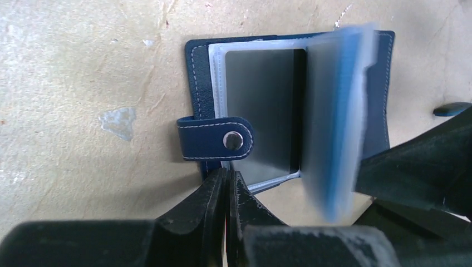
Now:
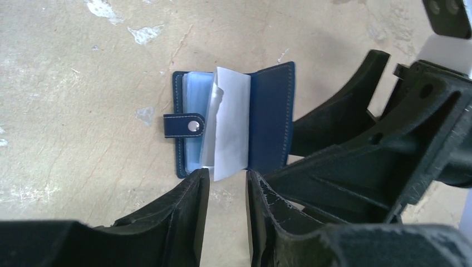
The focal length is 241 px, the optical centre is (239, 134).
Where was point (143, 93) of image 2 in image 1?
[113, 82]
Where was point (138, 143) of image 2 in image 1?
[110, 171]
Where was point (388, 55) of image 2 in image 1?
moved
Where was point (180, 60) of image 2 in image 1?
[180, 20]
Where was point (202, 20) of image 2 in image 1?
out of view
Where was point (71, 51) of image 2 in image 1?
out of view
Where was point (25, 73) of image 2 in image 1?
out of view
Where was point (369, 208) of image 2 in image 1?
moved
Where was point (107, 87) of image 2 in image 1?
[36, 71]
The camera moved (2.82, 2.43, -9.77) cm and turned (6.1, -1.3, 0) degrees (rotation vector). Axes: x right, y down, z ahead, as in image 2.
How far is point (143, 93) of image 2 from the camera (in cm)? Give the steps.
In image 1: (113, 82)
Lens distortion: small
Corrected for the turn = (113, 82) rotated by (-6.1, 1.3, 0) degrees = (122, 109)
Parallax in x = 122 − 143 = -21 px
Pixels from centre = 122 − 239 = -117 px
Depth = (focal length × move right − pixels from centre × move ahead) / parallax = (241 × 2.82 − (-117) × (-9.77)) / (-21) = (679.62 − 1143.09) / (-21) = -463.47 / (-21) = 22.1 cm
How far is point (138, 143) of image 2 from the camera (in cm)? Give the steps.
In image 1: (110, 171)
Lens distortion: small
Corrected for the turn = (110, 171) rotated by (-6.1, 1.3, 0) degrees = (114, 197)
Parallax in y = 197 − 143 = 54 px
Pixels from centre = 197 − 134 = 63 px
Depth = (focal length × move down − pixels from centre × move ahead) / parallax = (241 × 2.43 − 63 × (-9.77)) / 54 = (585.63 − (-615.51)) / 54 = 1201.14 / 54 = 22.2 cm
